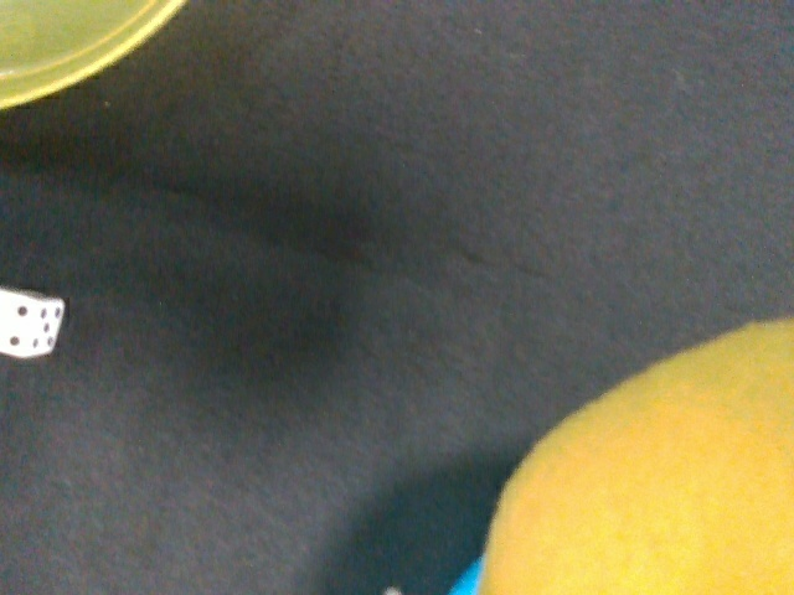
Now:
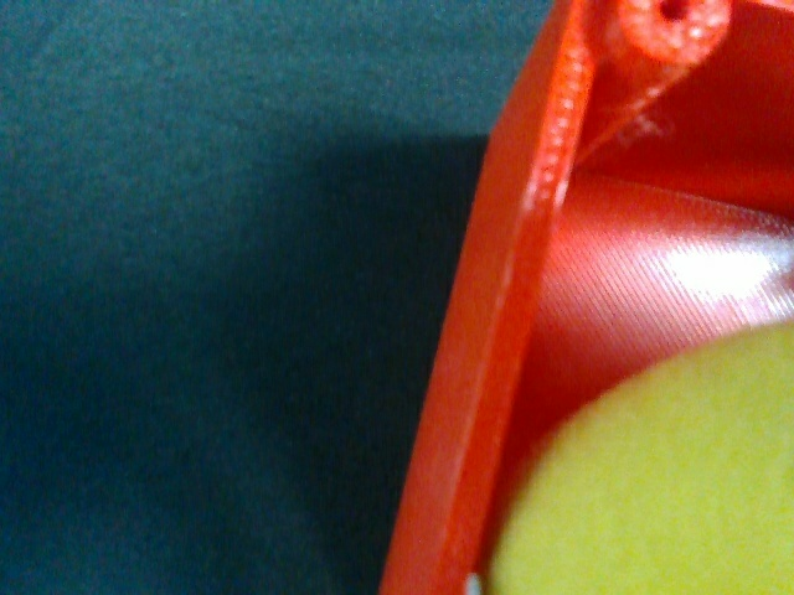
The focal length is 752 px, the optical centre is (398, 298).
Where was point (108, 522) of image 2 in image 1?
out of view
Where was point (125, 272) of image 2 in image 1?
out of view
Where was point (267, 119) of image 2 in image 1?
out of view
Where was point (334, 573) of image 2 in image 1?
out of view
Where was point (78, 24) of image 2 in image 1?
out of view
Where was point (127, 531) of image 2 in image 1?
out of view
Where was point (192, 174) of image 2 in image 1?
out of view
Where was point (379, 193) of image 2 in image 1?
out of view
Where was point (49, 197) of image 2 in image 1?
out of view
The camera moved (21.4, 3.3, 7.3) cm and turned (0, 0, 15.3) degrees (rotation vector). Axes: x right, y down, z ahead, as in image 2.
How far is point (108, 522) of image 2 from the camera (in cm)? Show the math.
In image 1: out of view, so can't triangulate
Depth by eye ~ 14.5 cm
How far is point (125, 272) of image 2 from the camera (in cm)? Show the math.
In image 1: out of view, so can't triangulate
Depth by eye ~ 14.5 cm
